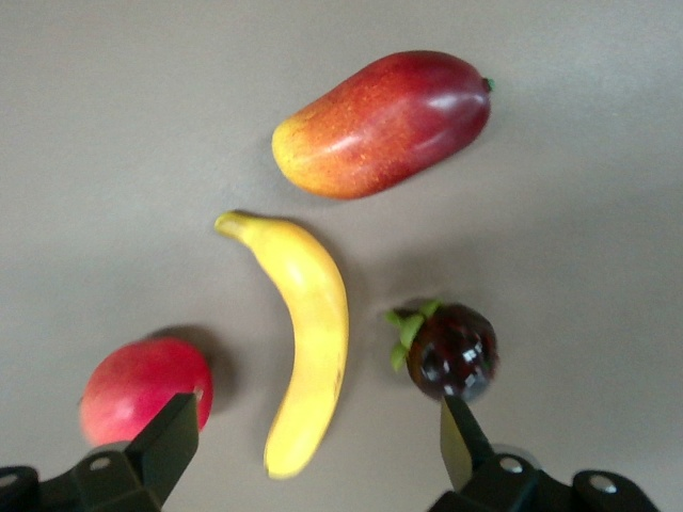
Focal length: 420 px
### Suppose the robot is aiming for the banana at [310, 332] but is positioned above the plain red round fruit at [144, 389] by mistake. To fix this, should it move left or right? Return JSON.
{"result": "right"}

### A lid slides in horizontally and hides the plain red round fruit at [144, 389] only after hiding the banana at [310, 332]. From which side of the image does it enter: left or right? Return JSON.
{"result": "right"}

